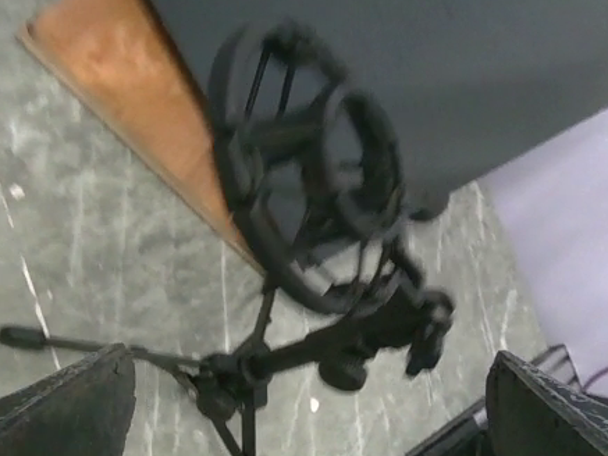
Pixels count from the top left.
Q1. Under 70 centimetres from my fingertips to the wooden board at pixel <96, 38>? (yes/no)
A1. Yes

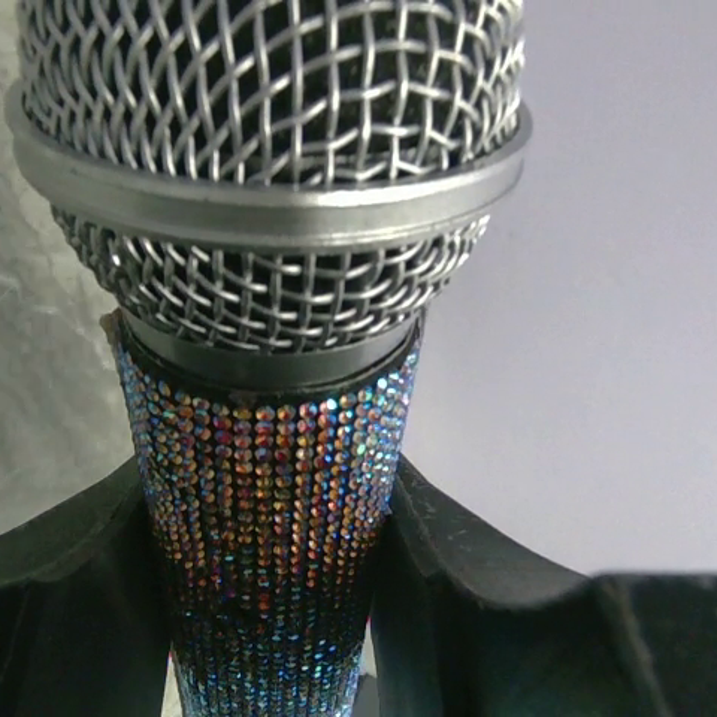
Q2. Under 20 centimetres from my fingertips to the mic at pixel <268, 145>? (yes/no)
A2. Yes

